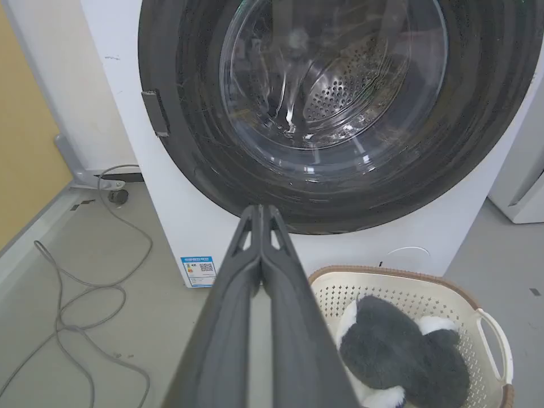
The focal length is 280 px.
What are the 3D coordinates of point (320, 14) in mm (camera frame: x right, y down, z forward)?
(62, -243, 344)

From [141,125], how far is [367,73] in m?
0.345

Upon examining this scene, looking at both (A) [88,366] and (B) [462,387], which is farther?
(A) [88,366]

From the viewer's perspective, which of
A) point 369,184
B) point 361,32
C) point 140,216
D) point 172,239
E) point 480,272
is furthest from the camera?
point 140,216

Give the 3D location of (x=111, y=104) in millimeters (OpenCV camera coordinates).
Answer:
(-534, -331, 892)

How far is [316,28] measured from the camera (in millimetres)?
357

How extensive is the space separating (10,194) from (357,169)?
93.2cm

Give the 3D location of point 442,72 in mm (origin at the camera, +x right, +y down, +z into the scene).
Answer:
(233, -180, 368)

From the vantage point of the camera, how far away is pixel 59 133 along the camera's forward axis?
912 mm

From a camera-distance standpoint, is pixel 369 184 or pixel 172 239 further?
pixel 172 239

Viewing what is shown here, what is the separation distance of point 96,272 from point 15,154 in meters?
0.422

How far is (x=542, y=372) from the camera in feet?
1.635

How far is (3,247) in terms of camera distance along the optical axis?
729mm

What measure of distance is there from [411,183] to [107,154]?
1027 mm

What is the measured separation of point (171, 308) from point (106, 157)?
67.9 cm

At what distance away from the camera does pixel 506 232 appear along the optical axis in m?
0.775

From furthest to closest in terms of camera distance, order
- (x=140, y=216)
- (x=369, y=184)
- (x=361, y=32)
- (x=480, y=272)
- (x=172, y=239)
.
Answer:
1. (x=140, y=216)
2. (x=480, y=272)
3. (x=172, y=239)
4. (x=369, y=184)
5. (x=361, y=32)

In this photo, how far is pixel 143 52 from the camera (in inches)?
12.40

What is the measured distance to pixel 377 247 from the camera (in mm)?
571

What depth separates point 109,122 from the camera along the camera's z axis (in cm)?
93.5

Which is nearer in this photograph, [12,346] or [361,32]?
[361,32]

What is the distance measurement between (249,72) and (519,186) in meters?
0.809

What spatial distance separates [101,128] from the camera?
3.108ft
